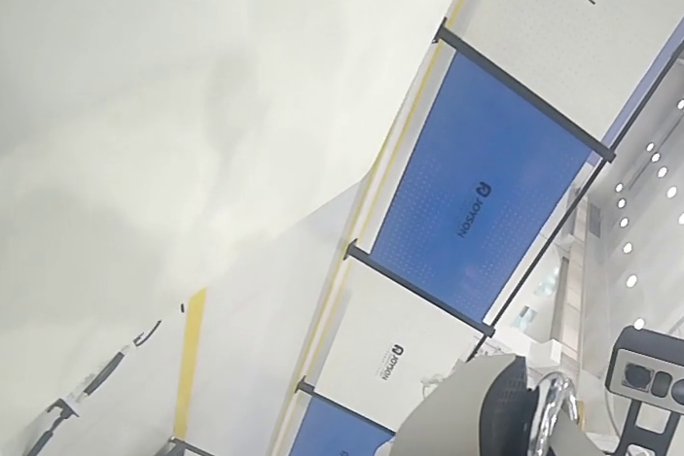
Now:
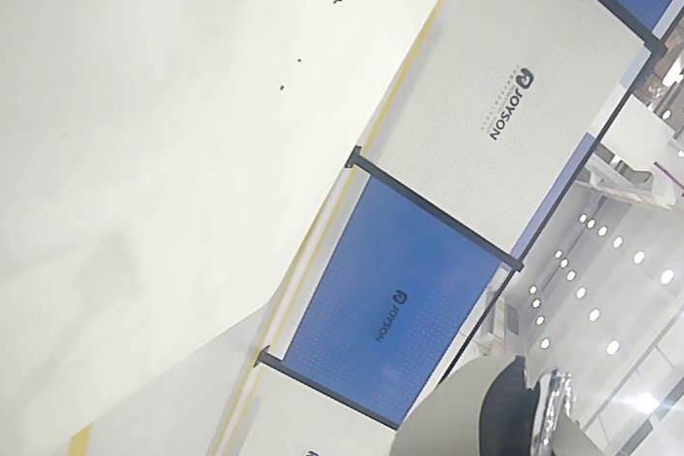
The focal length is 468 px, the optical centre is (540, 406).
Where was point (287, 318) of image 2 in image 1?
[373, 210]
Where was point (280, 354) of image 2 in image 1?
[367, 248]
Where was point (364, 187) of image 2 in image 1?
[449, 65]
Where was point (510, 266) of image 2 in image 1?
[600, 157]
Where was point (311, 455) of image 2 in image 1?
[397, 349]
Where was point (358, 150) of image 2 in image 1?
[445, 22]
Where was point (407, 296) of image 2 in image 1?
[490, 188]
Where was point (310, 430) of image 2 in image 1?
[396, 324]
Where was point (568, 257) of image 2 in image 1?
[661, 150]
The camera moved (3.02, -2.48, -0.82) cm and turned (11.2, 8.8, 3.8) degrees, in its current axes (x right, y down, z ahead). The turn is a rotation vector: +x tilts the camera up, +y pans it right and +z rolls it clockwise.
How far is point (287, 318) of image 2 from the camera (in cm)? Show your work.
In image 1: (373, 210)
Lens distortion: small
With the camera's turn undone = (373, 210) rotated by (-11.2, -8.8, -3.8) degrees = (289, 315)
Shift in y = 315 - 318 = -3 px, too small to triangulate
Depth by eye: about 307.3 cm
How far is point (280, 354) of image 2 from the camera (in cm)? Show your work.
In image 1: (367, 248)
Lens distortion: small
With the camera's turn undone = (367, 248) rotated by (-11.2, -8.8, -3.8) degrees = (282, 352)
Shift in x = 282 - 280 = 2 px, too small to triangulate
Depth by eye: about 319.1 cm
